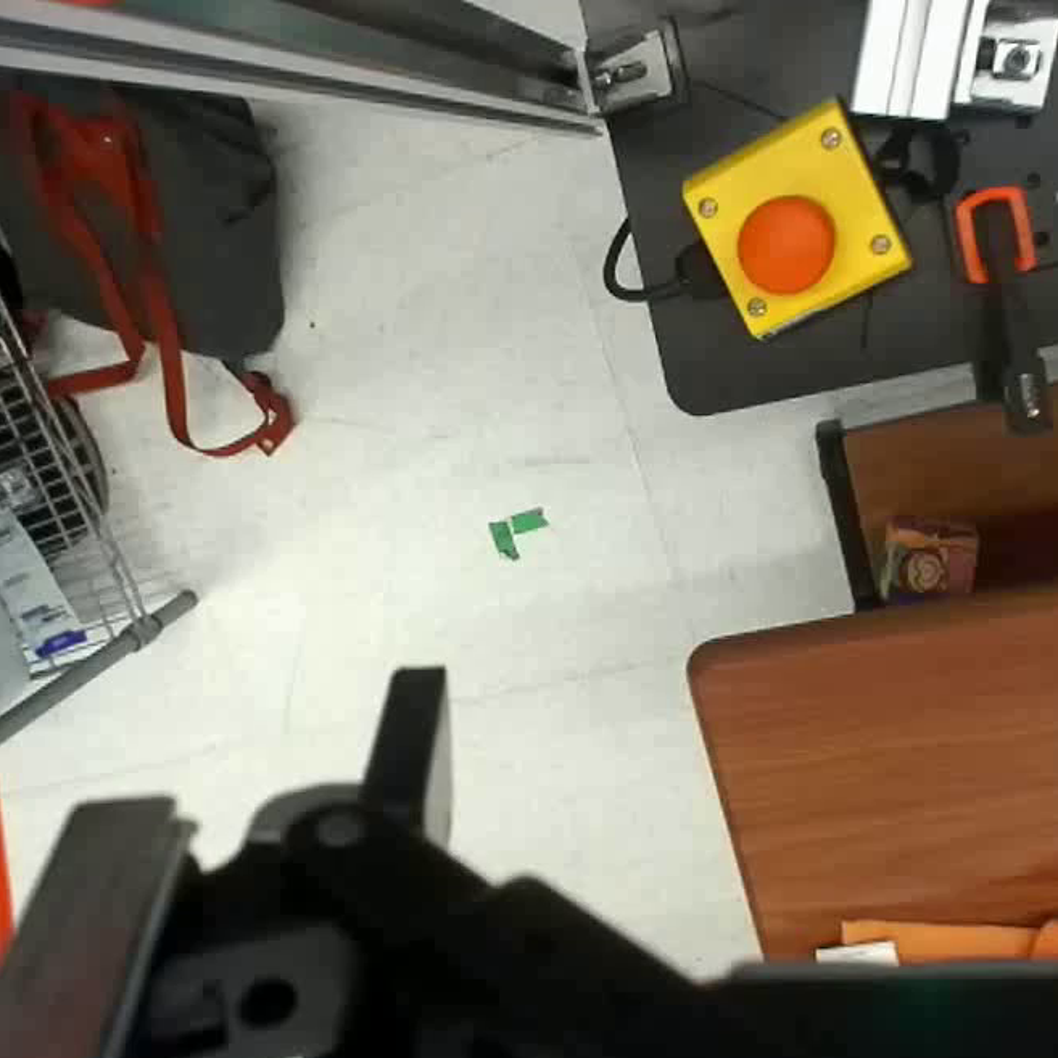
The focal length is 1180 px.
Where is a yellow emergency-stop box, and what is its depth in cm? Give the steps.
Pixel: (789, 211)
Edge pixels: (757, 143), (836, 303)
Apparent size = √((836 - 757)² + (303 - 143)²) = 178 px
True size ≈ 7.6 cm
Distance from the camera = focal length · true size / apparent size = 1180 · 7.6 / 178 = 50.4 cm
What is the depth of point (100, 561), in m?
1.575
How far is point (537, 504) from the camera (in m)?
1.437
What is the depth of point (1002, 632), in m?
0.570
